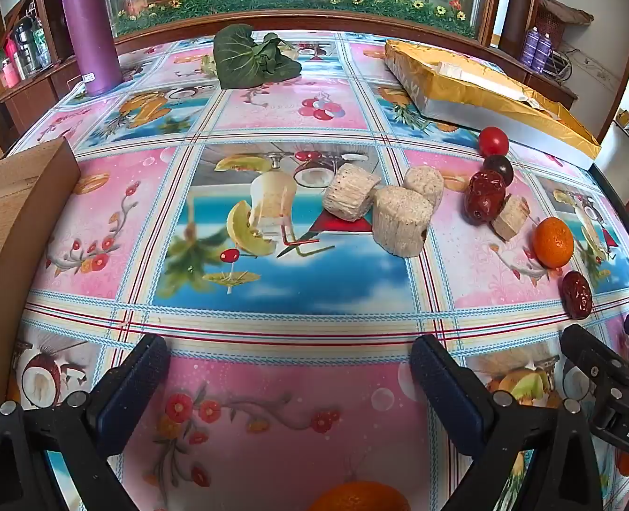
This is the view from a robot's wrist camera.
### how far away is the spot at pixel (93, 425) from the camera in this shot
Roughly 0.049 meters.

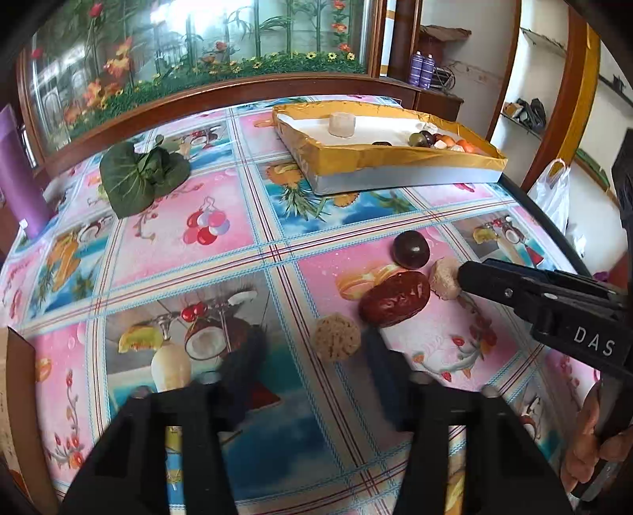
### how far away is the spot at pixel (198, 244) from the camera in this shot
Roughly 0.169 meters.

